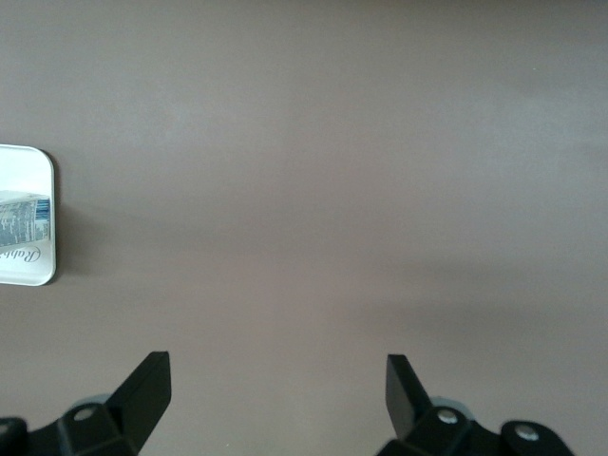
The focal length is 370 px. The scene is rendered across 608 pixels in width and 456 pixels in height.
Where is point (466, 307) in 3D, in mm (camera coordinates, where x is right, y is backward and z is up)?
(258, -588, -125)

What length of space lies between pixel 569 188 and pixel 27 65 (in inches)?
33.04

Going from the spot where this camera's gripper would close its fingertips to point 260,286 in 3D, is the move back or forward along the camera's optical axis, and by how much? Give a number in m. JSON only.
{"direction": "forward", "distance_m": 0.427}

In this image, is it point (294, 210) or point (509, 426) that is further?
point (294, 210)

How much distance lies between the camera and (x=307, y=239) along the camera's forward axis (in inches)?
22.72

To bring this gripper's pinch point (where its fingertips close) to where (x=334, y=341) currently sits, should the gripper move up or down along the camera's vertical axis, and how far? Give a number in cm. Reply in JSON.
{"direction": "down", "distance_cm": 12.4}

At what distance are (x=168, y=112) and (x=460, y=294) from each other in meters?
0.53

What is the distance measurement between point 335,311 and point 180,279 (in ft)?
0.84

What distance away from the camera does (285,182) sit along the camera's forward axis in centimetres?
56.4

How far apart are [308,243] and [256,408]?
30.1cm

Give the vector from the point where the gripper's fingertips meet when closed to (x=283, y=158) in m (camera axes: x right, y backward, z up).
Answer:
(-0.024, -0.394, 0.168)

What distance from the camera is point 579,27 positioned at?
521mm

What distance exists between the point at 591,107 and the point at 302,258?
48.5 centimetres

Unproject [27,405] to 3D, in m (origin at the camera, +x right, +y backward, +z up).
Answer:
(-0.484, -0.632, -0.305)

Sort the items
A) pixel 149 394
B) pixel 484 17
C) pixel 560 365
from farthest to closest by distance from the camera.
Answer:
pixel 560 365
pixel 484 17
pixel 149 394

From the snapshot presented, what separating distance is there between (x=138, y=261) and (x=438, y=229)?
0.48 meters

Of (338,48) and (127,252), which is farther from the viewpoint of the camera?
(127,252)

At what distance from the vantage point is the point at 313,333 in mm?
601

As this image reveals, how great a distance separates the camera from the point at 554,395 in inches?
23.92

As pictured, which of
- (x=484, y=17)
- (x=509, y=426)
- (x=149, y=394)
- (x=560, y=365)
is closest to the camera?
(x=509, y=426)

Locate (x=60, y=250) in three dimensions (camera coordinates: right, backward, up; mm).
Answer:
(-397, -588, -34)

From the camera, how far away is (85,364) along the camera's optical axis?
61.9cm

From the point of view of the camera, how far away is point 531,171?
21.78 inches

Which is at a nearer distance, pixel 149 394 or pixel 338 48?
pixel 149 394

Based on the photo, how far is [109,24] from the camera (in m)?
0.53

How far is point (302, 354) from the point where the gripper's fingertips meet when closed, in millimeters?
467

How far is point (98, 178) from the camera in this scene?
1.866ft
